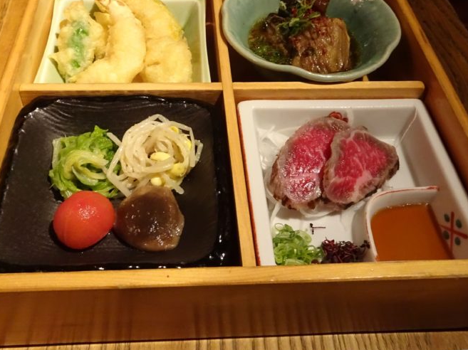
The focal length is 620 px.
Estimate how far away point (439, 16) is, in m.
0.44
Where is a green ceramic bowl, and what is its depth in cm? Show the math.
Position in the image: (341, 5)
Endpoints: (223, 8), (399, 33)
Span in the image = √((399 - 223)² + (33 - 8)²) = 178 px
Actual span ≈ 11.4 cm
Depth = focal length · actual span / span in the image = 620 · 11.4 / 178 = 39.7 cm
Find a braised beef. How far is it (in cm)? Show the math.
Position in the image: (303, 33)
Endpoints: (260, 20), (350, 50)
Span in the image = √((350 - 260)² + (50 - 20)²) = 95 px
Actual span ≈ 5.9 cm
Depth = focal length · actual span / span in the image = 620 · 5.9 / 95 = 38.5 cm
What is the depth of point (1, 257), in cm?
27.1
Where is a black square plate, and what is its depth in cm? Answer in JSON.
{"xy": [40, 203], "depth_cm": 30.8}
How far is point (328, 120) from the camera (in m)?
0.34
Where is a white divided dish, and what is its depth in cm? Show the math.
Position in the image: (384, 127)
Endpoints: (244, 147), (467, 195)
Span in the image = √((467 - 244)² + (195 - 147)²) = 228 px
Actual span ≈ 12.4 cm
Depth = focal length · actual span / span in the image = 620 · 12.4 / 228 = 33.7 cm
